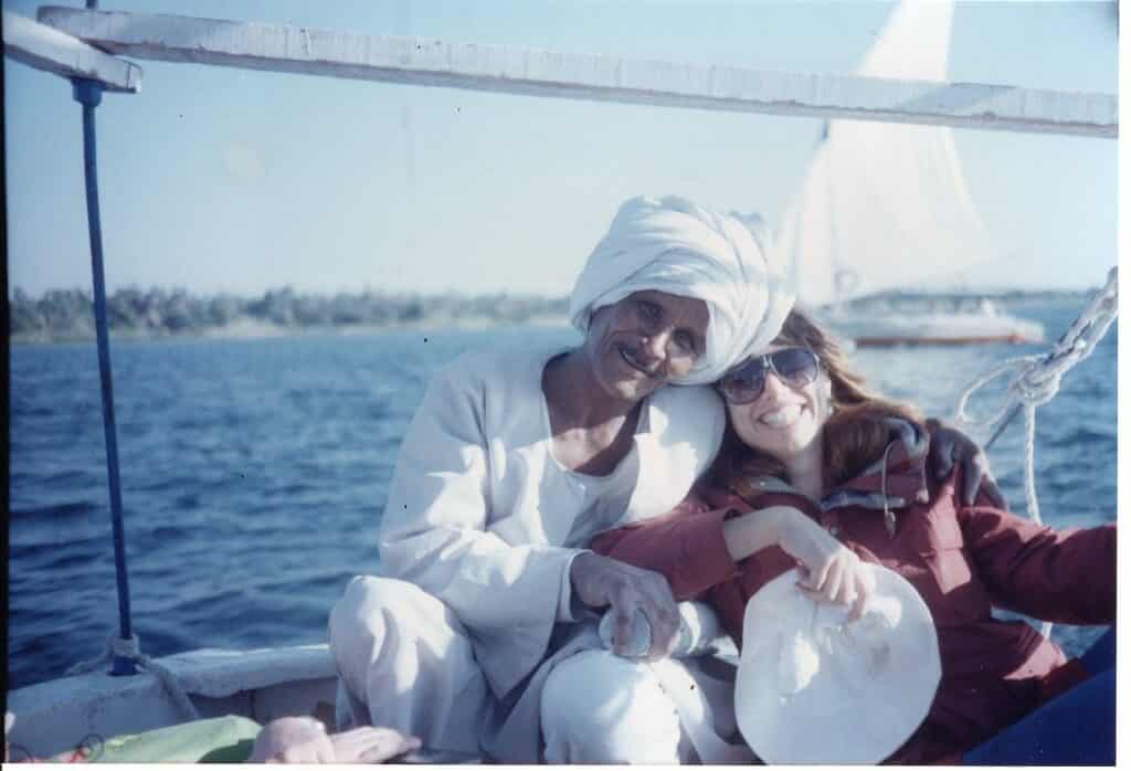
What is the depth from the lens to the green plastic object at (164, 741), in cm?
211.3
